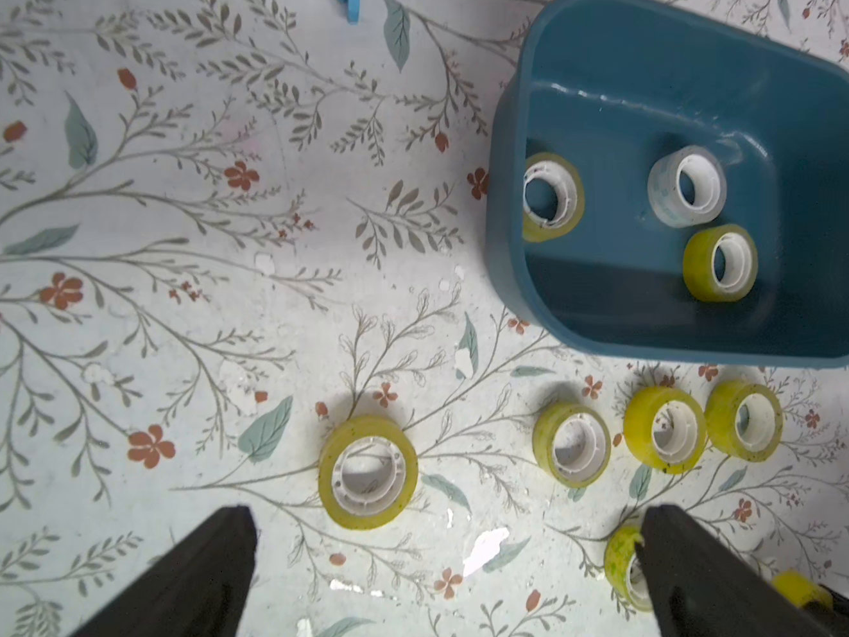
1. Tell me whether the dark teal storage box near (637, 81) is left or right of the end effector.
right
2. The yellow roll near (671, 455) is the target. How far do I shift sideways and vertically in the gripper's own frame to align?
13.5 centimeters to the right; 12.7 centimeters down
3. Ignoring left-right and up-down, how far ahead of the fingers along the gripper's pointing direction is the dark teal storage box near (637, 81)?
23.3 centimeters
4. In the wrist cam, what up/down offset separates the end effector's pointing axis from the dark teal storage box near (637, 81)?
7.3 centimeters up
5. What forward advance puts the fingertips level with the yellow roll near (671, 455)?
13.7 centimeters
